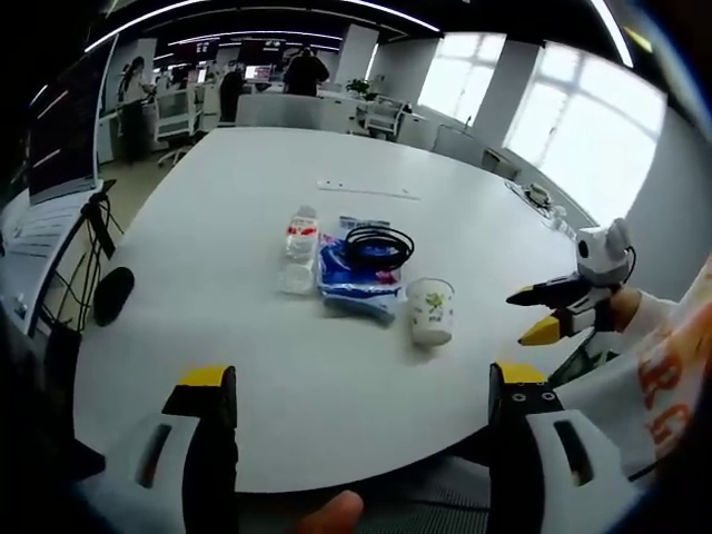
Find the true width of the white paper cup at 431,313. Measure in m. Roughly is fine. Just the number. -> 0.06
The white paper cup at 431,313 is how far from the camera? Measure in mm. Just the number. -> 291
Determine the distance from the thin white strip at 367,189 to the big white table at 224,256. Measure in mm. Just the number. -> 408
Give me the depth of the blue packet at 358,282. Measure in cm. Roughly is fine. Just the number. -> 34
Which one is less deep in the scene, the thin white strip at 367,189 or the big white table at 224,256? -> big white table
